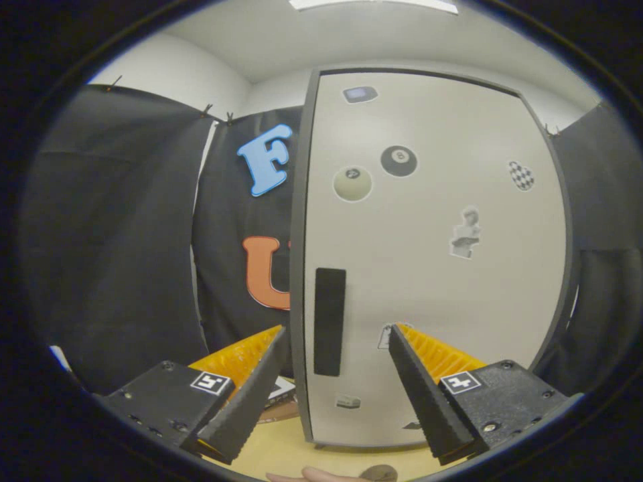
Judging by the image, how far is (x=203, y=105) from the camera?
86.5cm

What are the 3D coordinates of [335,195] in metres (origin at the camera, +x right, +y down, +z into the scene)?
(0.015, -0.060, 0.247)

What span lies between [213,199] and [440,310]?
3.137 feet

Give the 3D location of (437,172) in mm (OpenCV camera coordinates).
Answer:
(134, -94, 219)

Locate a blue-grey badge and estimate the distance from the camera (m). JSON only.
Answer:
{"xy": [360, 94], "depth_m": 0.254}

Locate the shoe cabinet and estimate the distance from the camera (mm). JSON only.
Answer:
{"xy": [436, 267], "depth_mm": 214}

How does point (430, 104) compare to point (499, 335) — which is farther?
point (430, 104)

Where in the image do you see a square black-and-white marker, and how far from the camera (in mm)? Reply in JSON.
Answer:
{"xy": [210, 383], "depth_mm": 62}

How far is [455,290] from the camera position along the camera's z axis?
8.14 inches

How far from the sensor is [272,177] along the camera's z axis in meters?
0.855

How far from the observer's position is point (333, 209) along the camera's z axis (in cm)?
24.6

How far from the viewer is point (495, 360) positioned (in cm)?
18.1

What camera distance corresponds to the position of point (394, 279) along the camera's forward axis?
22.4cm

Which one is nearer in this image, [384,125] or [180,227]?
[384,125]

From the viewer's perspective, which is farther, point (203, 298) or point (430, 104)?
point (203, 298)

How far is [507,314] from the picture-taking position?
0.185 metres

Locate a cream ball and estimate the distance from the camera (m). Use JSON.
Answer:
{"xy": [352, 183], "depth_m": 0.243}

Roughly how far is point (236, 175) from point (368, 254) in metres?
0.874

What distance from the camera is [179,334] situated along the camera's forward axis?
0.703m

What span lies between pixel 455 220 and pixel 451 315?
0.125 meters

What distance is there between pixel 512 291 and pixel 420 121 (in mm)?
277
